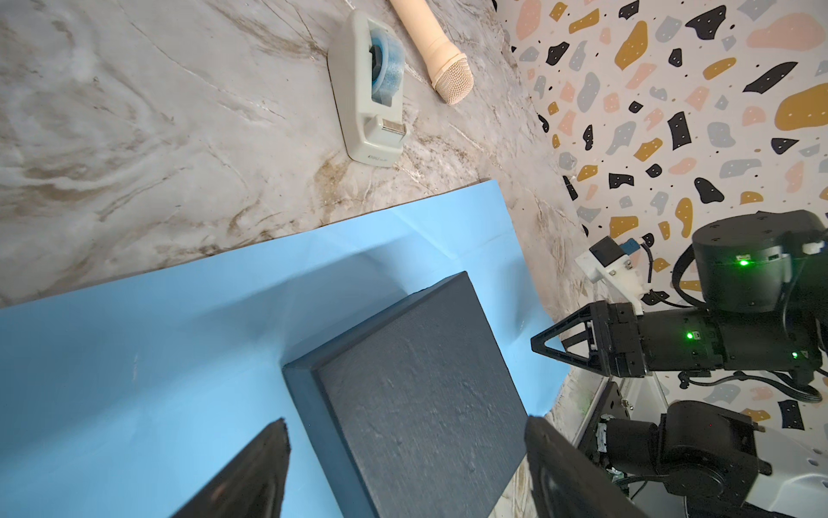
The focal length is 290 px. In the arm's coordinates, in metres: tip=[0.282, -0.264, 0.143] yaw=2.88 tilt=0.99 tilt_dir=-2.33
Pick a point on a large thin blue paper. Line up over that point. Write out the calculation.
Large thin blue paper: at (142, 382)
Spot straight below the gripper: (334, 426)
Error right in the picture ≈ -0.079 m
Error up in the picture ≈ 0.020 m
Picture right, in the arm's axes = (cos(yaw), sin(yaw)) = (cos(2.88), sin(2.88)) = (-0.966, 0.259)
Picture up, in the arm's axes = (-sin(yaw), cos(yaw)) = (-0.259, -0.966)
Move = error right × picture right + error up × picture up = -0.079 × (-0.966, 0.259) + 0.020 × (-0.259, -0.966) = (0.071, -0.040) m
Target = tip + move = (0.282, -0.264) + (0.071, -0.040) = (0.353, -0.304) m
Length of the move = √(0.071² + (-0.040)²) = 0.081 m
Lined up already (within 0.02 m)? 0.081 ≥ 0.02, so no
